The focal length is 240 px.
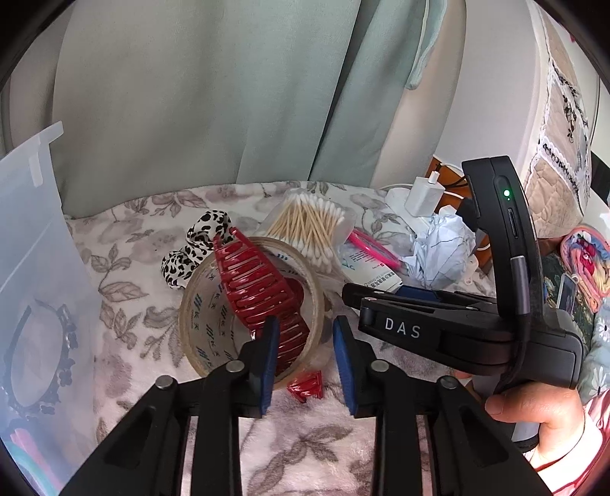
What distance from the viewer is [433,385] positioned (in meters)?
0.068

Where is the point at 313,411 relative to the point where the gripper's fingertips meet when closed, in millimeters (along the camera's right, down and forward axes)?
(7, 64, 3)

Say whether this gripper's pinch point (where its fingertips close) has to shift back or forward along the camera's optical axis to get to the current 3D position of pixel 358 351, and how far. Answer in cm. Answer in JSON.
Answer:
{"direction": "back", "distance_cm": 4.1}

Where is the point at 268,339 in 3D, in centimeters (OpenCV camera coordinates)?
(-1.5, 3.3, 9.6)

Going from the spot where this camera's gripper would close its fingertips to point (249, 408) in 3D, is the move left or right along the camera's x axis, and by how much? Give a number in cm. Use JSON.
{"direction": "left", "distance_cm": 1.7}

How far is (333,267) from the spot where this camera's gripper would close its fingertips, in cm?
6.9

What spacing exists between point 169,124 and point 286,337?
0.853ft

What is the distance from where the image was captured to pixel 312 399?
0.458ft

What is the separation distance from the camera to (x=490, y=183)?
0.256 feet

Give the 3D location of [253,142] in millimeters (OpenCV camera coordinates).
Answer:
(-61, -147, 257)

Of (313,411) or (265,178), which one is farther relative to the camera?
(265,178)

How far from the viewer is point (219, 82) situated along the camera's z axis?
192mm

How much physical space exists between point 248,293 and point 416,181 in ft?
0.867

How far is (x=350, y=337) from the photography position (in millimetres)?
99

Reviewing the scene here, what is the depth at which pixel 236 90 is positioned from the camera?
0.677 ft

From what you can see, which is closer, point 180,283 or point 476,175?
point 476,175

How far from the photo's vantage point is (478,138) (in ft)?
0.780

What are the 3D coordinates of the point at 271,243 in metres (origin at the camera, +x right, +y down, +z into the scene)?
(-0.017, -0.010, 0.126)

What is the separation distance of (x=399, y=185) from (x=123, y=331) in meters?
0.452

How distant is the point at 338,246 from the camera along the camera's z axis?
0.198m

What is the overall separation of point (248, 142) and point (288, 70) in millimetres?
103

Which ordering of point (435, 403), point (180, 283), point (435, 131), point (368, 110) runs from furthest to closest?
1. point (435, 131)
2. point (368, 110)
3. point (180, 283)
4. point (435, 403)

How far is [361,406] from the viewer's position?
6.6cm

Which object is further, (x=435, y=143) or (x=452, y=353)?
(x=435, y=143)

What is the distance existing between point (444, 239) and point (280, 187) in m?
0.225

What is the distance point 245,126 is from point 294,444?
31.4 centimetres

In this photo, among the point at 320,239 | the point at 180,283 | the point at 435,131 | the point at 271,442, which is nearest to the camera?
the point at 271,442
